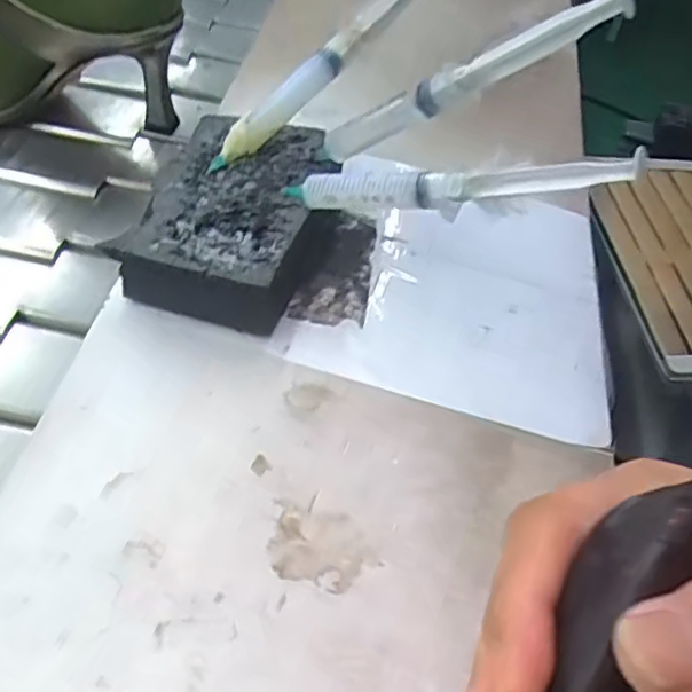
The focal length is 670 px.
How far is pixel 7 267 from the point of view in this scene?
41.1 centimetres

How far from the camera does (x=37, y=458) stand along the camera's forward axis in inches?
10.79

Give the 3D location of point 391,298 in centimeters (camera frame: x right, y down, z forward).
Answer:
(2.3, -2.5, 34.5)

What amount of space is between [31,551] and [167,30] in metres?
0.36

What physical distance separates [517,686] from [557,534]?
38 mm

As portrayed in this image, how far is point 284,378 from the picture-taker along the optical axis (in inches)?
12.15

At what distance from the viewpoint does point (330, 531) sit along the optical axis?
0.874 ft

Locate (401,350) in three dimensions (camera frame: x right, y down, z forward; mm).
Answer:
(27, 2, 326)

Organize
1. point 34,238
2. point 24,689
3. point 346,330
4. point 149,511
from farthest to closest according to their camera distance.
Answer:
1. point 34,238
2. point 346,330
3. point 149,511
4. point 24,689

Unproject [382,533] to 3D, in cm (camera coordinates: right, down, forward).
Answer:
(1.4, 7.5, 26.7)

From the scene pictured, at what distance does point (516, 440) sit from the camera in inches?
11.87

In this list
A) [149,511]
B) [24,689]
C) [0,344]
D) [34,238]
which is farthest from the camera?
[34,238]

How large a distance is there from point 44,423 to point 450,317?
7.79 inches

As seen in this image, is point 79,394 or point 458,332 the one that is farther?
point 458,332

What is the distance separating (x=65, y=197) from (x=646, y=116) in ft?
6.10

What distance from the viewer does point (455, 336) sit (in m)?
0.34

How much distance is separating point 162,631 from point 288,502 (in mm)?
66

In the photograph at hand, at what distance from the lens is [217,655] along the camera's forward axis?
23.2 cm

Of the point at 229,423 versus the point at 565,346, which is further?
the point at 565,346

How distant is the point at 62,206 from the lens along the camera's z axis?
0.45 m

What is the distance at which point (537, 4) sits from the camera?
67.3cm

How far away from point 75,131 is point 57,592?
38.7cm

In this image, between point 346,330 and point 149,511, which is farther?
point 346,330
